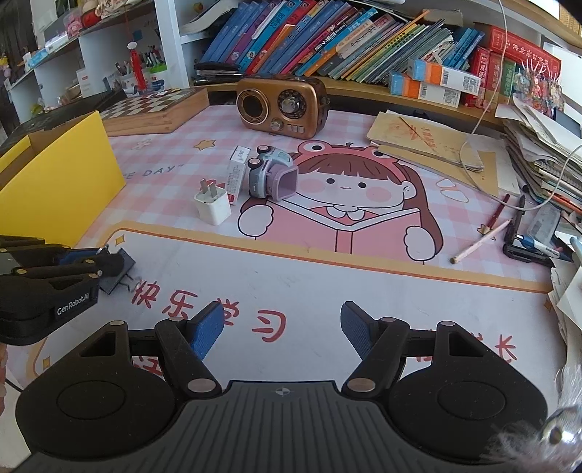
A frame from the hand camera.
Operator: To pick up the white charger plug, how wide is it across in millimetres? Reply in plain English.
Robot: Probably around 40 mm.
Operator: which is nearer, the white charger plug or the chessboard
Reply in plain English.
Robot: It's the white charger plug.
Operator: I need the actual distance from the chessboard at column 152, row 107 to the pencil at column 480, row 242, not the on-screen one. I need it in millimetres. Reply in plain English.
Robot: Looks like 565 mm.
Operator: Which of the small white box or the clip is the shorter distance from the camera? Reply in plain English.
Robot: The nearer one is the clip.
